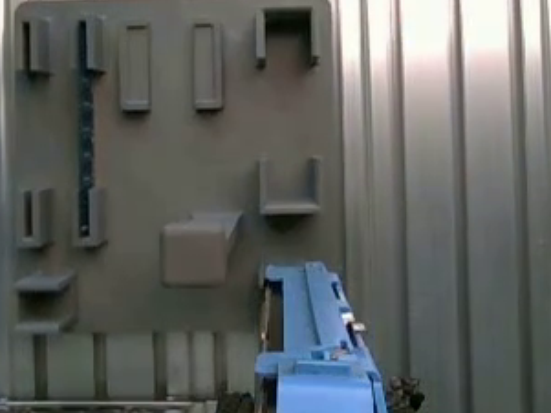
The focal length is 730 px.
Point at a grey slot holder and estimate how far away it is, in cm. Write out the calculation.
Pixel: (119, 260)
Edge pixels: (11, 164), (341, 164)
Apparent span = 341 - 11 = 330 px
Physical span ≈ 21.3 cm
Depth = focal length × physical span / apparent span = 730 × 21.3 / 330 = 47.1 cm
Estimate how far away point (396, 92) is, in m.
0.473
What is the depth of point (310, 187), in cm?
45.0
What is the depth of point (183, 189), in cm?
46.5
